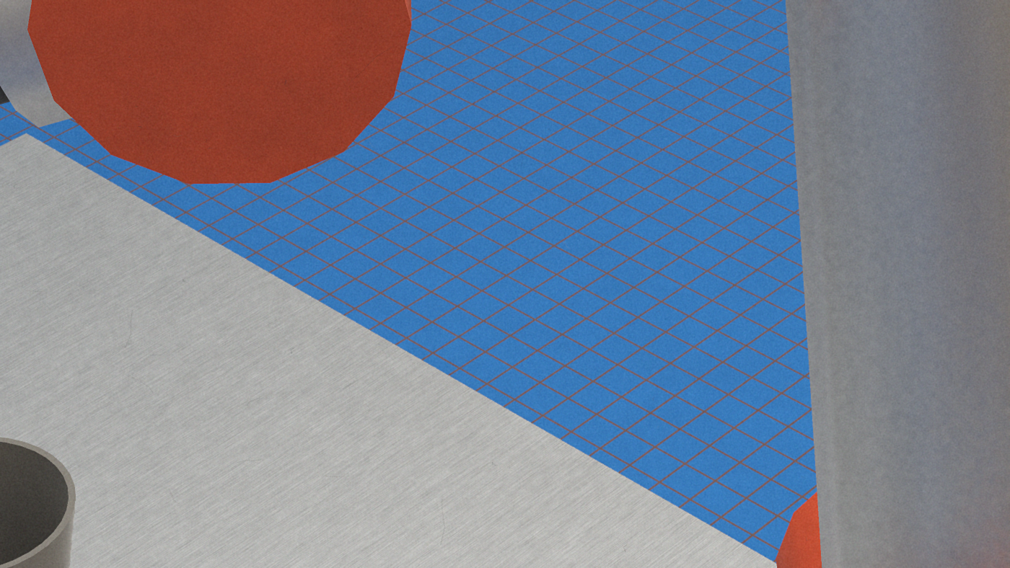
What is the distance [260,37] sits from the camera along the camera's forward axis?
727mm

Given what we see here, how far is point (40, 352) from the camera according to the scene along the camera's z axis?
1334 mm

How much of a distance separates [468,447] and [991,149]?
529 mm

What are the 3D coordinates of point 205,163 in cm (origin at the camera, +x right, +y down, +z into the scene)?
(-8.4, -3.4, 75.0)

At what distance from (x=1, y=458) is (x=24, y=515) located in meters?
0.028

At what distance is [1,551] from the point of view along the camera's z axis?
1.166 meters

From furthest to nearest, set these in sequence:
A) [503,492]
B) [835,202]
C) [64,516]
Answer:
[503,492] > [64,516] > [835,202]

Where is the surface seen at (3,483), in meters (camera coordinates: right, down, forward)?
(-0.217, 0.086, 1.151)

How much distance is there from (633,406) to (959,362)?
1960mm

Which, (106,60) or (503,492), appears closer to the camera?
(106,60)

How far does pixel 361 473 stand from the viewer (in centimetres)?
125.7

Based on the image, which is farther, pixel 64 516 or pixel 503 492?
pixel 503 492

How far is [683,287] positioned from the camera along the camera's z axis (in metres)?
2.956

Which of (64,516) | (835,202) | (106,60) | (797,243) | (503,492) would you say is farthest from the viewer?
(797,243)

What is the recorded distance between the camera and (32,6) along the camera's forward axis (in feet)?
2.357

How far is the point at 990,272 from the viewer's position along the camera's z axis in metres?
0.807

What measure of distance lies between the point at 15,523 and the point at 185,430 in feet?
0.467

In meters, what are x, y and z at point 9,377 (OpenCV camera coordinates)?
(-0.245, 0.046, 1.317)

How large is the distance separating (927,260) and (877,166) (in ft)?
0.116

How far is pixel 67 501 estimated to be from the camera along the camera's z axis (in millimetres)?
1116

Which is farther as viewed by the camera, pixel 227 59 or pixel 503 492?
pixel 503 492

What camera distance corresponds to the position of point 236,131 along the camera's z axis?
0.744 m

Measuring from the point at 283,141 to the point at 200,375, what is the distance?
585 millimetres
